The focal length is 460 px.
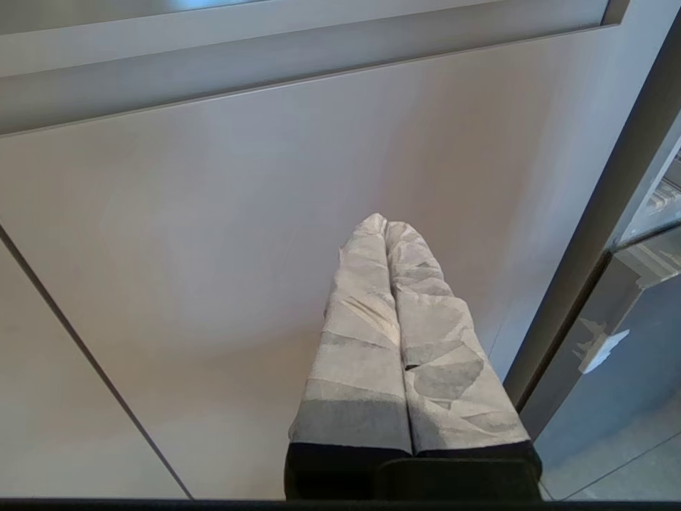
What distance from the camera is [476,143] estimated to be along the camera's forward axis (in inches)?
15.74

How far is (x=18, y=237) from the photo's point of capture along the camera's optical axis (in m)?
0.288

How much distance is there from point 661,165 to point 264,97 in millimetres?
480

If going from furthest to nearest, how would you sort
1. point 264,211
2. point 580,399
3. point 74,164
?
point 580,399, point 264,211, point 74,164

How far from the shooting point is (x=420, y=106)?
1.148 feet

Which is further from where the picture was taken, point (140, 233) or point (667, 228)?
point (667, 228)

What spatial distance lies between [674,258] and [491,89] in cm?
42.3

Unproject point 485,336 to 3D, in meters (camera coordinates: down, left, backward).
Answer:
(0.119, -0.214, -0.678)

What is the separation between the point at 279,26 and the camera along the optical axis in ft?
0.878

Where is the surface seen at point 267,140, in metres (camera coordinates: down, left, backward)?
(-0.079, 0.051, -0.318)

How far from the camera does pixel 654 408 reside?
1.243m

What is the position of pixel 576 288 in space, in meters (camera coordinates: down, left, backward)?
(0.048, -0.341, -0.663)

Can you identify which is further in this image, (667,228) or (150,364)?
(667,228)

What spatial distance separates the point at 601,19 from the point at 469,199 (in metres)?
0.179

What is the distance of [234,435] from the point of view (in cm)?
56.1

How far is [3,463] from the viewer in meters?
0.419

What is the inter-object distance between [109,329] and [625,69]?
505 mm

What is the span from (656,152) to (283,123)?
432 mm

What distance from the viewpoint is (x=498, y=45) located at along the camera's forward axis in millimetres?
346

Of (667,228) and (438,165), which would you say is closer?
(438,165)

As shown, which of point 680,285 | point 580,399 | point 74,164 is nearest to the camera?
point 74,164

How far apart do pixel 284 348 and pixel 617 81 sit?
41.3 cm

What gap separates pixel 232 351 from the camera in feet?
1.475
